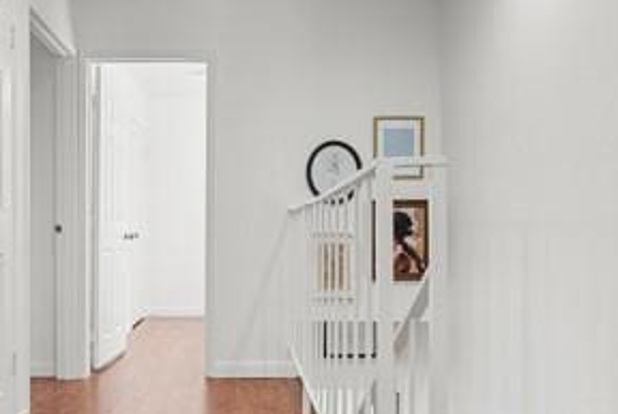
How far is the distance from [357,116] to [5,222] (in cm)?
260

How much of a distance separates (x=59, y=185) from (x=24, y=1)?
4.56 feet

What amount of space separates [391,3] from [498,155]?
1.59m

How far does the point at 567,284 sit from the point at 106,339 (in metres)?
3.27

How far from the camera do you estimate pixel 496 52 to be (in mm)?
4336

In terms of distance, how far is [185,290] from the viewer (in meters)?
9.29

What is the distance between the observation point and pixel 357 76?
537cm

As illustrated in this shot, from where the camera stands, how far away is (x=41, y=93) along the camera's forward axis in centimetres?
500

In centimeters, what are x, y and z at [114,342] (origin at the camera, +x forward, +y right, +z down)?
(577, -140, 98)

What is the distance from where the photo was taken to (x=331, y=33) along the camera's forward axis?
535 cm

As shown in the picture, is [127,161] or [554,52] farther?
[127,161]

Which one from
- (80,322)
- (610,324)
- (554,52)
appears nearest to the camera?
(610,324)

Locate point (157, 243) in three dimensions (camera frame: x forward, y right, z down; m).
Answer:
(9.25, -1.74, 0.42)

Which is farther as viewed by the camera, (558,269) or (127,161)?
(127,161)

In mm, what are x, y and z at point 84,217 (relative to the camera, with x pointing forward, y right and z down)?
(4942, -1386, 66)

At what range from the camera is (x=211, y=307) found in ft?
16.9

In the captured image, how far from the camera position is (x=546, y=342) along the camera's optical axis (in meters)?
3.52

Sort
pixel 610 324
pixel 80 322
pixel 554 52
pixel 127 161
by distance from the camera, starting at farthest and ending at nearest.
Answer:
pixel 127 161
pixel 80 322
pixel 554 52
pixel 610 324

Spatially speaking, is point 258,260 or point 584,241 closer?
point 584,241

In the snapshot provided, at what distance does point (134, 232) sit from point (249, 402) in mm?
2994

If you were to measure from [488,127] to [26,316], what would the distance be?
2.57 metres

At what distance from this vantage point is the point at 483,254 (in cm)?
451

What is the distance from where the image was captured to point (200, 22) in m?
5.23
